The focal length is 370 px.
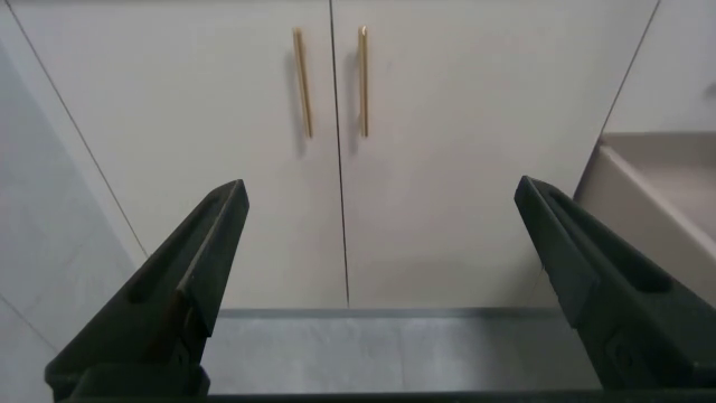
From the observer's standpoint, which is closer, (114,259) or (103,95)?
(103,95)

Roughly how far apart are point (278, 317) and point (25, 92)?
25.94 inches

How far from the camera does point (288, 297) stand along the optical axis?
2.602 feet

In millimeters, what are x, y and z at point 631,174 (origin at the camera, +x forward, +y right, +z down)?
(518, 400, -46)

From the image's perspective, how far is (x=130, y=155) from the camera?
1.877 ft

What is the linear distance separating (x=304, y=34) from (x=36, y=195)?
17.80 inches

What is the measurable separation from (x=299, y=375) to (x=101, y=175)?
0.563 m

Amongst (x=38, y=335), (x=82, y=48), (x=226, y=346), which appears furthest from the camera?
(x=226, y=346)

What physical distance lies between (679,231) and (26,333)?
876mm

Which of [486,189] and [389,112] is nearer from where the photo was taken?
[389,112]

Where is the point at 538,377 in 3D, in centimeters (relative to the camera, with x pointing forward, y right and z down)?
(79.5, 40.6, 37.8)

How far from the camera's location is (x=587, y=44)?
462 millimetres

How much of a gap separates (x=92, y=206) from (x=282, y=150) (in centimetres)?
35.4

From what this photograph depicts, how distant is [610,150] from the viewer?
0.563 meters

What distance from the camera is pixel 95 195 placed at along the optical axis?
2.041 ft

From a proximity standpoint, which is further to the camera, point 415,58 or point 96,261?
point 96,261

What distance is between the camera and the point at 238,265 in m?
0.729

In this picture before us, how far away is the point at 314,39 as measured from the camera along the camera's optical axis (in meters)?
0.461

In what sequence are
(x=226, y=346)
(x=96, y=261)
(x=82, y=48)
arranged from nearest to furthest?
(x=82, y=48) → (x=96, y=261) → (x=226, y=346)

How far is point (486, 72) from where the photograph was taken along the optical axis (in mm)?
485

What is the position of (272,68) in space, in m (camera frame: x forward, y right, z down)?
(0.485, -0.109, -0.183)

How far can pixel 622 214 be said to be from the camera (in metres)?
0.529

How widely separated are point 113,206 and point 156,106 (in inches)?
9.05
